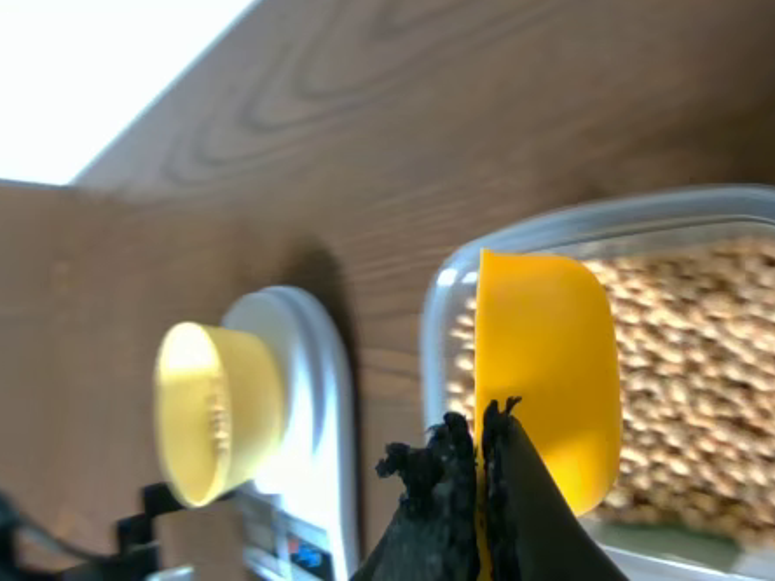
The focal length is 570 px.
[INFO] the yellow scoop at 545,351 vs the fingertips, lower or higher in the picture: higher
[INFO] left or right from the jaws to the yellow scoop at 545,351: right
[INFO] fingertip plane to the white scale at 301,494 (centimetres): 21.7
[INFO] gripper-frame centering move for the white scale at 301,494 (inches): left 4.4, then down 9.3
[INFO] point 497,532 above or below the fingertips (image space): below
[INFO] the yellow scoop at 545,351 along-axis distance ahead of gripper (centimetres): 2.5
